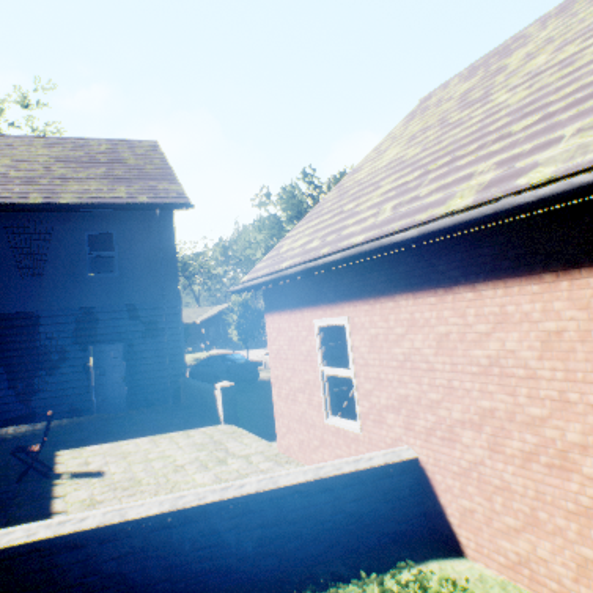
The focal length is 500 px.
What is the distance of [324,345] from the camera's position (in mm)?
8084

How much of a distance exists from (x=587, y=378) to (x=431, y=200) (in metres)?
2.30

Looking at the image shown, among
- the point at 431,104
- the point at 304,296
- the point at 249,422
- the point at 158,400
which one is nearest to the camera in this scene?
the point at 304,296

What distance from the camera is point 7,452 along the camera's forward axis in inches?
451

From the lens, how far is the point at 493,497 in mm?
5103

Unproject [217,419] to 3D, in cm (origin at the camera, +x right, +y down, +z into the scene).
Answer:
(-209, 317, 1324)

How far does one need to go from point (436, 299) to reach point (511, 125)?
2.11m

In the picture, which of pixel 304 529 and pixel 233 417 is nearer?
pixel 304 529

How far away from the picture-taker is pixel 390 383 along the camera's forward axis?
6408 mm

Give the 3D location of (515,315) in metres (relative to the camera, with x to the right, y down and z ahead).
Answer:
(1.90, 0.15, 4.66)

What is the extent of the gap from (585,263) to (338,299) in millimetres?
3695

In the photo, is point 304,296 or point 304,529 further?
point 304,296

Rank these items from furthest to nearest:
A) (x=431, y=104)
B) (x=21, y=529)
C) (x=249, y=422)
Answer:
1. (x=249, y=422)
2. (x=431, y=104)
3. (x=21, y=529)

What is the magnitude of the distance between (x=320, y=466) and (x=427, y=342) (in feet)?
5.87

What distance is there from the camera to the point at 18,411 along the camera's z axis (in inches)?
595

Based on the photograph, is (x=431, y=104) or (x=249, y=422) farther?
(x=249, y=422)

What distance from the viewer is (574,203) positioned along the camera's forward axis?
3.93 m

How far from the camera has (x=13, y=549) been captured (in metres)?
4.22

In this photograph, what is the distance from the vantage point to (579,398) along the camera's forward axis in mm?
4206

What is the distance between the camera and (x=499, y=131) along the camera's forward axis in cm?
581

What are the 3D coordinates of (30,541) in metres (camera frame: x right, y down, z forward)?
(-2.30, 2.10, 4.28)

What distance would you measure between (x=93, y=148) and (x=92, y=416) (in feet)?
37.3

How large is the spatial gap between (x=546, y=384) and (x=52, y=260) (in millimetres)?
15319
